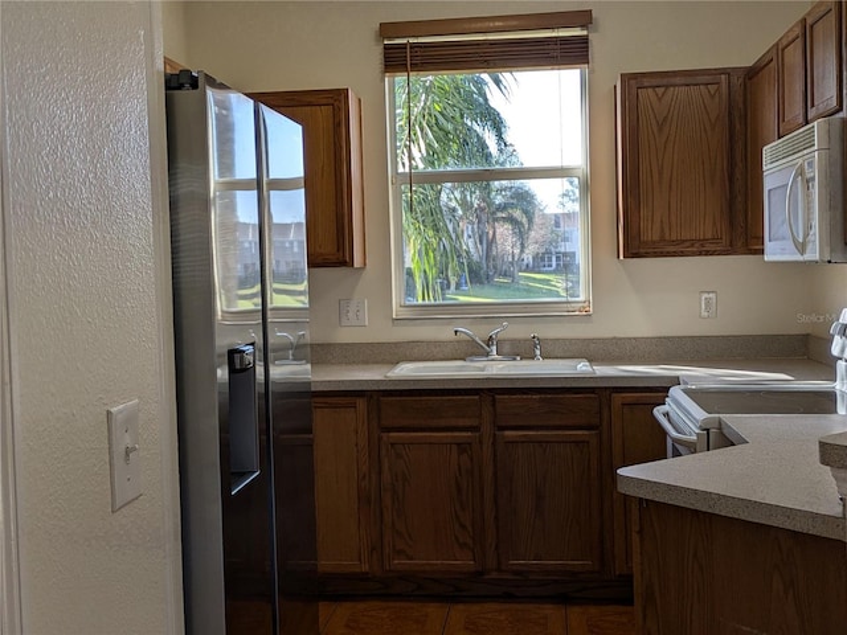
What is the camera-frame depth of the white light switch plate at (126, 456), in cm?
104.5
